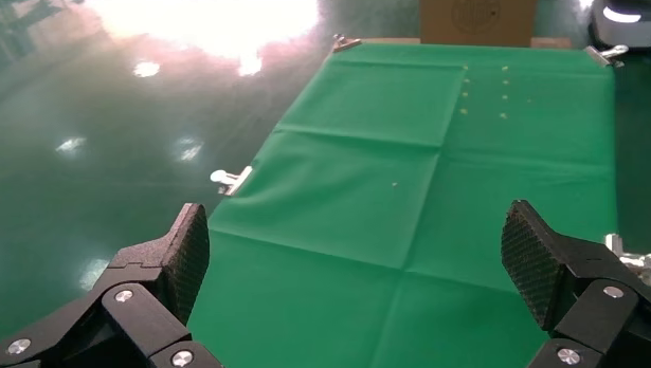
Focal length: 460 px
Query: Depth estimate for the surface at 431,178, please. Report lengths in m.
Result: 0.713 m
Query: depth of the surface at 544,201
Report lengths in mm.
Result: 644 mm
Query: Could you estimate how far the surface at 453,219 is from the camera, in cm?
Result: 64.8 cm
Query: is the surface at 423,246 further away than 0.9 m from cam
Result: nope
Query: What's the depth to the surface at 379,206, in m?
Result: 0.687 m
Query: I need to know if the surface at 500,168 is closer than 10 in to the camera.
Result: nope
